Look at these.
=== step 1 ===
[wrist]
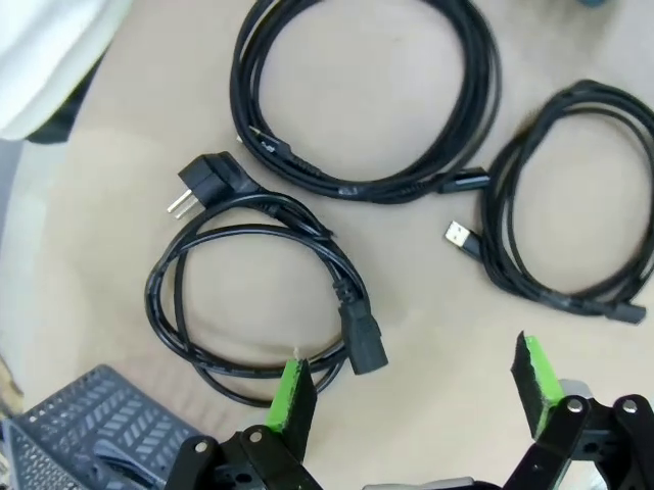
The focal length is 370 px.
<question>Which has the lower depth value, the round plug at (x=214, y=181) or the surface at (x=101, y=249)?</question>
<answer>The round plug at (x=214, y=181)</answer>
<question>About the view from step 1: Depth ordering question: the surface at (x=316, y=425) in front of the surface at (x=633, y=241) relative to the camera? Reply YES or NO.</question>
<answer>NO</answer>
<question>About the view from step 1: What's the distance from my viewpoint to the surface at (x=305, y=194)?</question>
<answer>Approx. 24.0 cm</answer>
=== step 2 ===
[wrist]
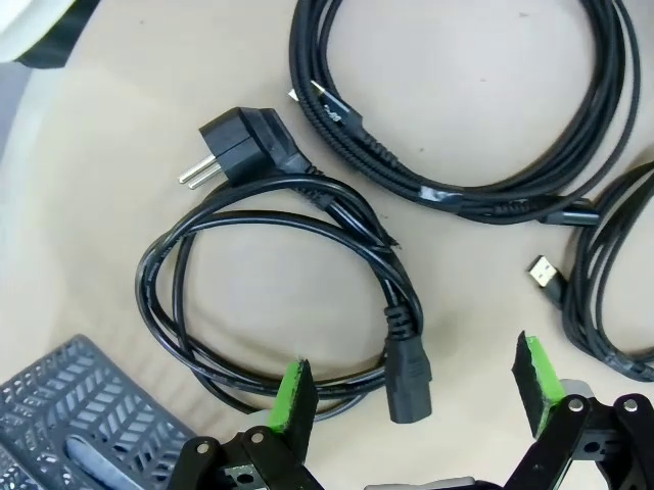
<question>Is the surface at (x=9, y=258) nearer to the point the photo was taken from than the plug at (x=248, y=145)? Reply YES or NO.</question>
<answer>NO</answer>
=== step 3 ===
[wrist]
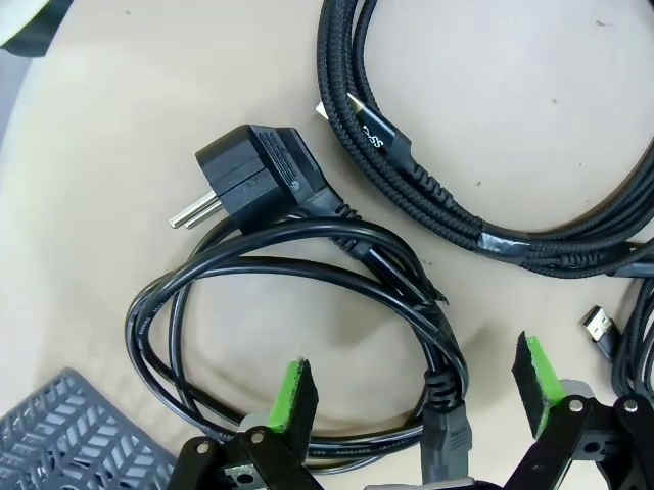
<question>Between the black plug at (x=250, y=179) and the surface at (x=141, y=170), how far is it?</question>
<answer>Approx. 7.5 cm</answer>
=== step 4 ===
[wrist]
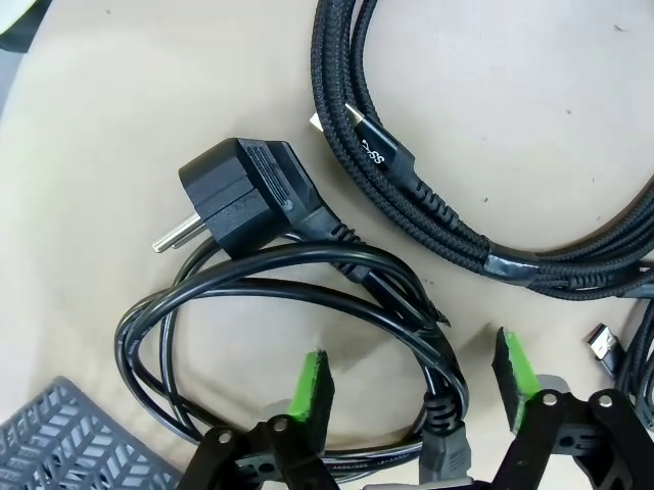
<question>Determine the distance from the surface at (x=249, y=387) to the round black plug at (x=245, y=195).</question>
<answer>Approx. 11.1 cm</answer>
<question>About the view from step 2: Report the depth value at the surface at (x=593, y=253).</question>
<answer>Approx. 15.4 cm</answer>
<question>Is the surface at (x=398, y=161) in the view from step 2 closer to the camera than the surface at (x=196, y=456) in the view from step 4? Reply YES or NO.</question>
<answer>NO</answer>
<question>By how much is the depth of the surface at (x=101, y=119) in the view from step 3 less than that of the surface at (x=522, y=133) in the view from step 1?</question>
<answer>5.8 cm</answer>
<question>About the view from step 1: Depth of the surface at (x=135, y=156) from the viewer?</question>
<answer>Approx. 24.9 cm</answer>
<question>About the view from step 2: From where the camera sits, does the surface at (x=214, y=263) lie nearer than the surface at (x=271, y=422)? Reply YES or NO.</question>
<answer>NO</answer>
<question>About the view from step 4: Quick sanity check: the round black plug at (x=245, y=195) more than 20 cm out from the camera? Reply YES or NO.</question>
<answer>NO</answer>
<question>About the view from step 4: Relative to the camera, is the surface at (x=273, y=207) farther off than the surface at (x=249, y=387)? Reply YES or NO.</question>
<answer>NO</answer>
